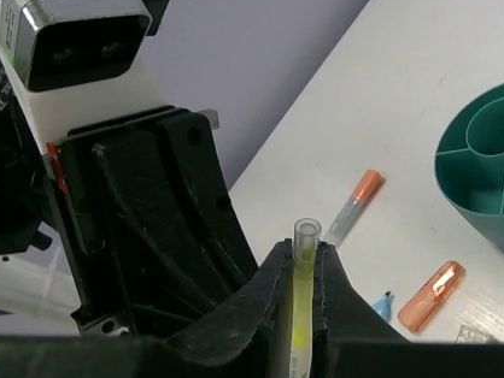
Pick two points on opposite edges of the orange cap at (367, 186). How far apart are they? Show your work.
Actual span ≈ 4.4 cm
Edges: (358, 200), (377, 172)
Apparent span = √((377 - 358)² + (200 - 172)²) = 34 px
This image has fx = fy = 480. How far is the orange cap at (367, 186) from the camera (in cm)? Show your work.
Distance from the camera = focal length · actual span / apparent span = 480 · 4.4 / 34 = 62.1 cm
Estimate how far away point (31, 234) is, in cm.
28.3
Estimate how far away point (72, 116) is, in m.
0.184
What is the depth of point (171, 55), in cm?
78.5
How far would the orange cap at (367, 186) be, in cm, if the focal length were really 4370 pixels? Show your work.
Distance from the camera = focal length · actual span / apparent span = 4370 · 4.4 / 34 = 565.5 cm
